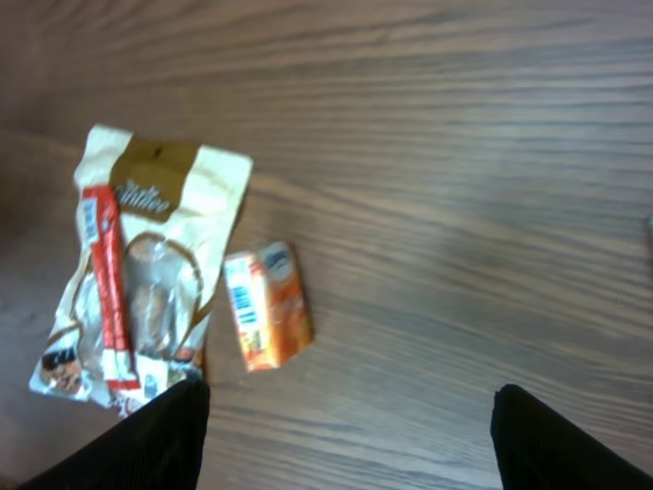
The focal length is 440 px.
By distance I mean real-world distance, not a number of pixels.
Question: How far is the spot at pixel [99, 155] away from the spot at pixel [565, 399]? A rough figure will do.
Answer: 0.38m.

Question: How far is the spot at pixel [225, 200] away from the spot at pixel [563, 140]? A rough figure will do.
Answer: 0.22m.

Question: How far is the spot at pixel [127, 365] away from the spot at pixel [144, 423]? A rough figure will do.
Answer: 0.30m.

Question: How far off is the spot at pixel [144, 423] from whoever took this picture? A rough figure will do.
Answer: 0.07m.

